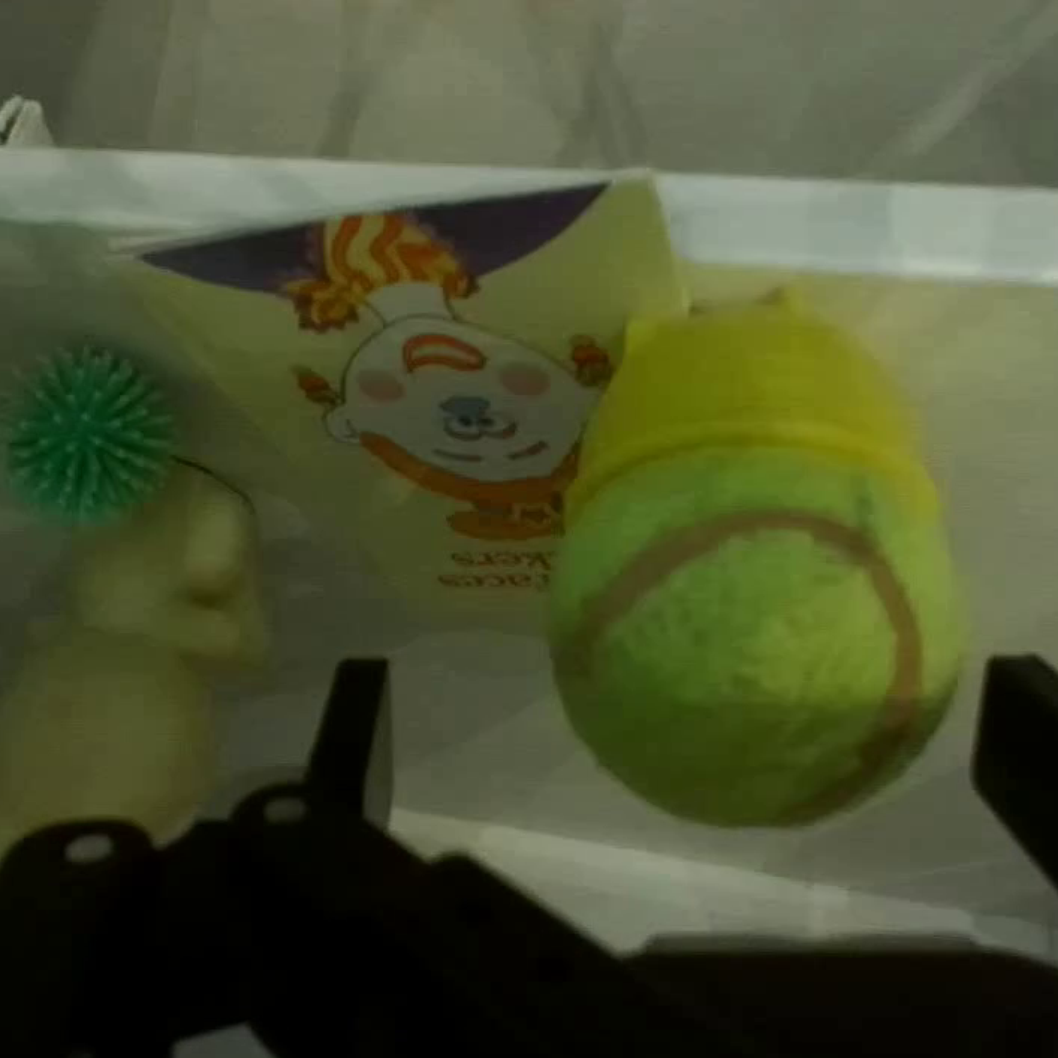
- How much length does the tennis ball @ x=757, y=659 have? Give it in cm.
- 8.4 centimetres
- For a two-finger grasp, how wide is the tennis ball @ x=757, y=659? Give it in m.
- 0.058 metres
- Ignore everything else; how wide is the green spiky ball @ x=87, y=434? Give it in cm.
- 3.7 centimetres
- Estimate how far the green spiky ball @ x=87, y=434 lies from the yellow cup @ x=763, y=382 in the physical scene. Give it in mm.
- 143 millimetres
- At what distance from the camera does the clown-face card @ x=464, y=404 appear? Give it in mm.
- 223 millimetres
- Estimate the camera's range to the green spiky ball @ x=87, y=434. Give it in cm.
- 23.3 centimetres
